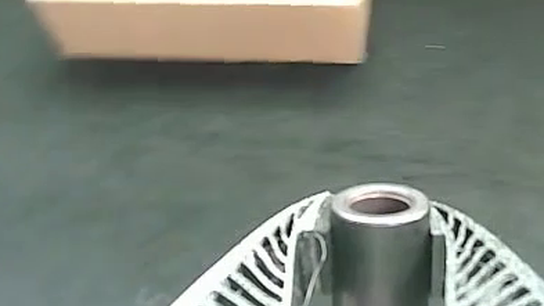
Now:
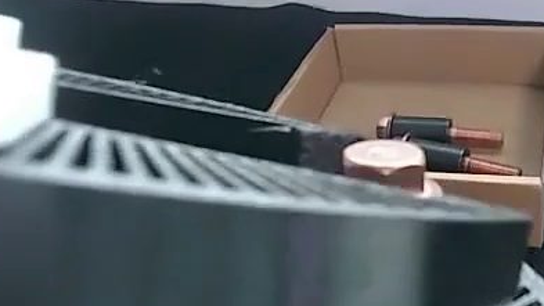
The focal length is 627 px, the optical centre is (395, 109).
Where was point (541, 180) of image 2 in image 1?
out of view
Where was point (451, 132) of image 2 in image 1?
out of view
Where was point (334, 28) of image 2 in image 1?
out of view
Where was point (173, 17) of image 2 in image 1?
out of view
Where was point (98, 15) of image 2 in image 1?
out of view
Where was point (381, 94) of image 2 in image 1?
out of view
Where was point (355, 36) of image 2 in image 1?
out of view
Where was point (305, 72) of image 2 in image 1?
out of view
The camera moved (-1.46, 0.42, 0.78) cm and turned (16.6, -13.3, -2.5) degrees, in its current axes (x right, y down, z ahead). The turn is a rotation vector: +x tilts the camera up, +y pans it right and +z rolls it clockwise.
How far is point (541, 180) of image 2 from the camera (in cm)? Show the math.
In image 1: out of view, so can't triangulate
Estimated depth ≈ 28.6 cm
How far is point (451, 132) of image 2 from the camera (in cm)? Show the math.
In image 1: out of view, so can't triangulate
Estimated depth ≈ 37.1 cm
